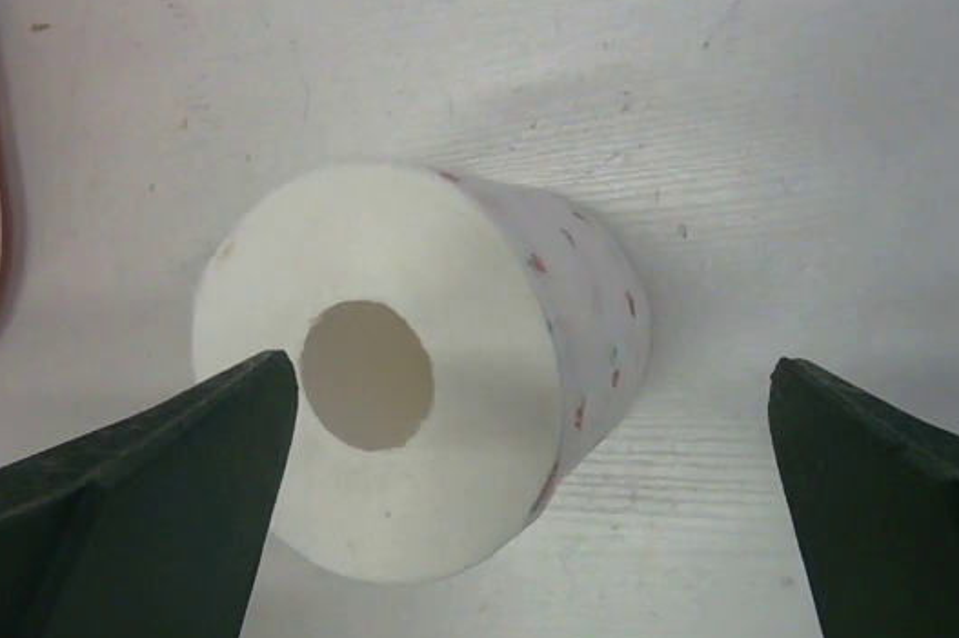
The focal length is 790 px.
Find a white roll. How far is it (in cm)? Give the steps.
Pixel: (441, 289)
Edges: (337, 167), (518, 532)
Span in the image = sqrt((518 - 337)^2 + (532 - 167)^2) = 407 px
Actual span ≈ 10.2 cm
Depth = focal length * actual span / span in the image = 790 * 10.2 / 407 = 19.8 cm
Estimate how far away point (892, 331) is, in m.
0.269
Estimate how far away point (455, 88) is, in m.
0.317
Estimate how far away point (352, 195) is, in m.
0.202
